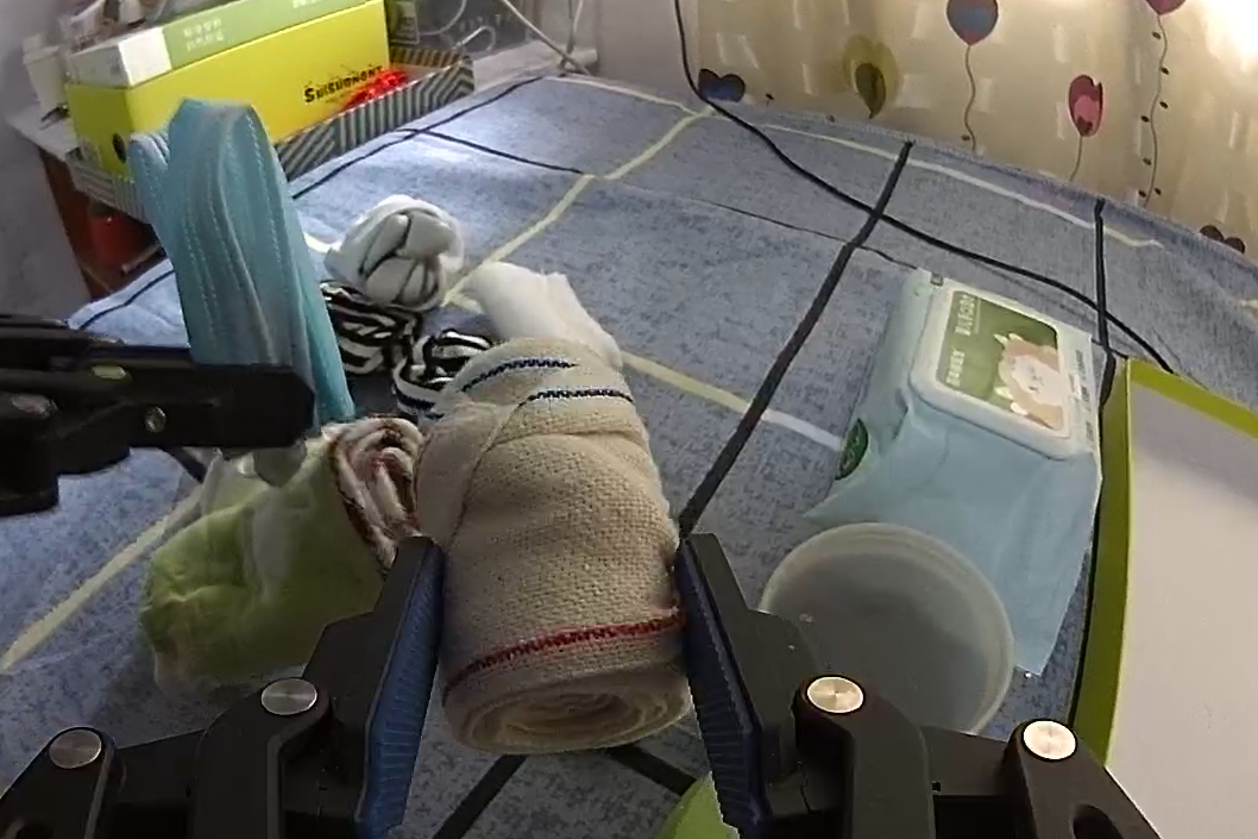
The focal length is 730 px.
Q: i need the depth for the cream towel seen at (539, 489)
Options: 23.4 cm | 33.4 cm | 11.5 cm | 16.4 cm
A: 11.5 cm
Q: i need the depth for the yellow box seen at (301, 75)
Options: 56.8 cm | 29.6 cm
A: 56.8 cm
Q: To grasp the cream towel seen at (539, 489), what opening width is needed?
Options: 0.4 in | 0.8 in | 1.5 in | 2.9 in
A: 1.5 in
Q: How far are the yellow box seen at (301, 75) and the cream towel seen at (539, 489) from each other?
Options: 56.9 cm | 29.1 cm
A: 56.9 cm
